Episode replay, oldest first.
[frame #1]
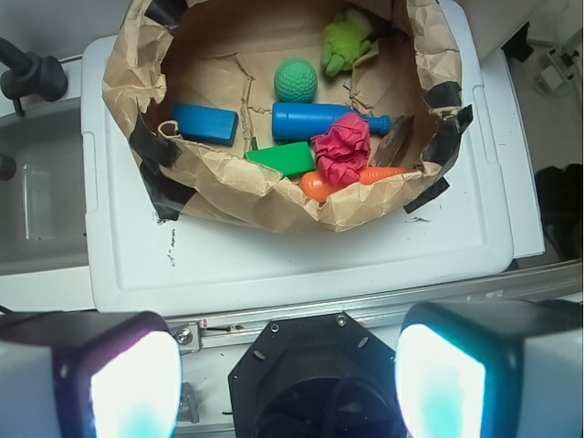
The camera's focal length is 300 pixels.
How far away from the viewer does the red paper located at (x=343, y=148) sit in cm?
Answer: 23 cm
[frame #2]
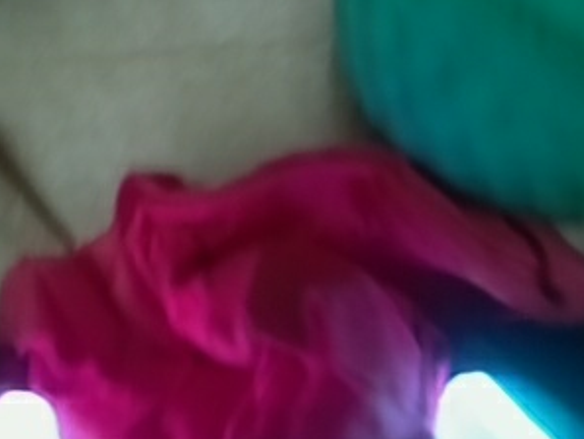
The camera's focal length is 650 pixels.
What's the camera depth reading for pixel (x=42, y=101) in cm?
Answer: 6 cm
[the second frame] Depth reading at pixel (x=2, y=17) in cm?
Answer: 6 cm
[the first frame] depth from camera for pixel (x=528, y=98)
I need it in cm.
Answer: 29 cm
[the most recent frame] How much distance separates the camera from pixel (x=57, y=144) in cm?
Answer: 6 cm
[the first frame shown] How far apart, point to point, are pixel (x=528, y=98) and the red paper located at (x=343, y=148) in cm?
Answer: 23 cm
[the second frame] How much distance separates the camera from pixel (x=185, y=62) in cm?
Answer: 6 cm
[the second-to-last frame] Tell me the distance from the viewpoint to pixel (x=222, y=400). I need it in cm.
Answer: 27 cm
